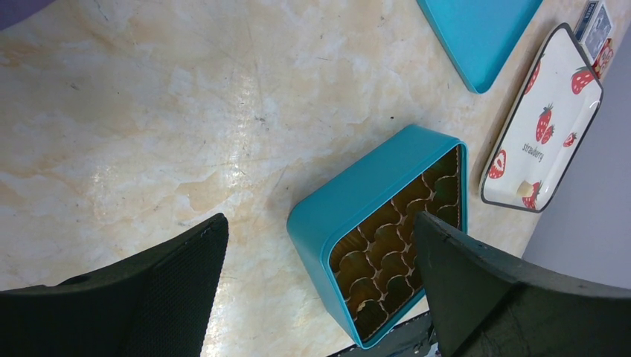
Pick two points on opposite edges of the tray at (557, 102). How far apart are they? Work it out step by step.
True span ≈ 27.2 cm
Edges: (509, 207), (581, 51)
Span in pixels = sqrt((581 - 509)^2 + (207 - 51)^2) = 172 px
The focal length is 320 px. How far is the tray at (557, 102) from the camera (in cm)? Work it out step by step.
Depth = focal length * true span / span in pixels = 320 * 27.2 / 172 = 50.6 cm
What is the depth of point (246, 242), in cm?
27.4
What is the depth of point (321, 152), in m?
0.285
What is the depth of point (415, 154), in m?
0.293
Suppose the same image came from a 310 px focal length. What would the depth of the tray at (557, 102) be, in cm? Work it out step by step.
Depth = focal length * true span / span in pixels = 310 * 27.2 / 172 = 49.0 cm
